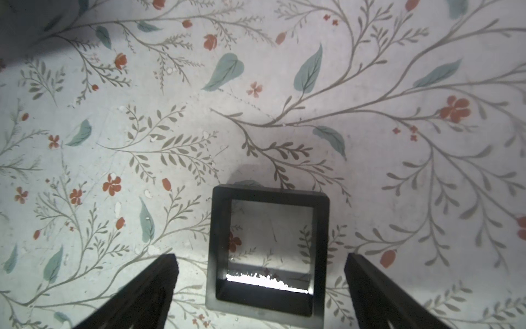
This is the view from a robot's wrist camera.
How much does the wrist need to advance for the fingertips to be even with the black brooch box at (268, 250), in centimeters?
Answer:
2.7 centimeters.
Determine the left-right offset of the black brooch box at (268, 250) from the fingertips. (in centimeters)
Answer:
0.5 centimeters to the right.
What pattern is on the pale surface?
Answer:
Leafy vines with small reddish flowers
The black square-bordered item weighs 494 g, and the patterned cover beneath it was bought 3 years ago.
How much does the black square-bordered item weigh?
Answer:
The black square-bordered item weighs 494 g.
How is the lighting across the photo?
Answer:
Dim and uneven, with darker corners
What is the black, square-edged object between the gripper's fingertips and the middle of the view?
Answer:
It looks like a small box or frame with a dark border and a clear or open middle.
